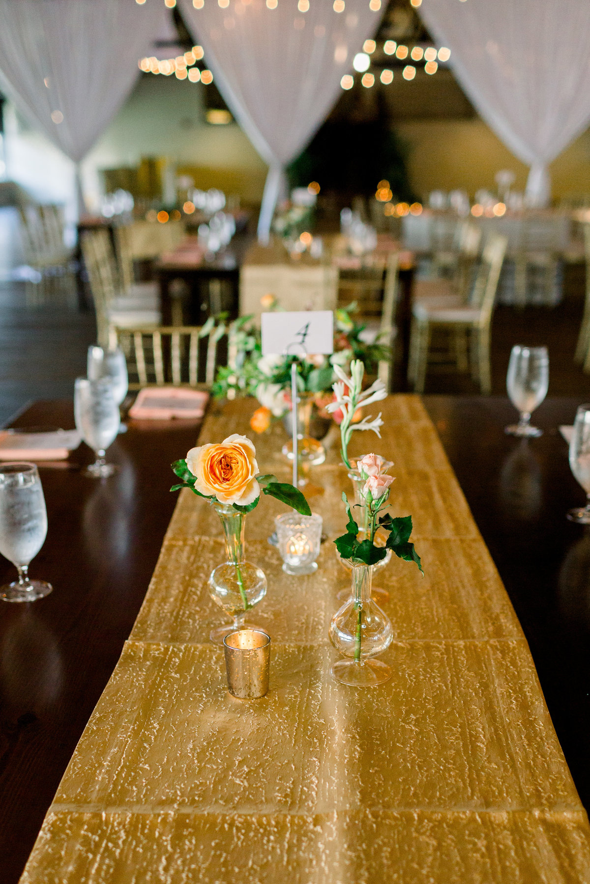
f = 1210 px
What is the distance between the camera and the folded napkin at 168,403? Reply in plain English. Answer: The depth of the folded napkin at 168,403 is 2.44 metres.
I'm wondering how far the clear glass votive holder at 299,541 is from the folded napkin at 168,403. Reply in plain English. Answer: Going straight from the folded napkin at 168,403 to the clear glass votive holder at 299,541 covers 0.86 metres.
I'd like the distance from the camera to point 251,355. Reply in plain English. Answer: From the viewpoint of this photo, point 251,355 is 2.10 metres away.
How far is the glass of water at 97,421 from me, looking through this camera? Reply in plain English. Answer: The z-distance from the camera to the glass of water at 97,421 is 1.98 metres.
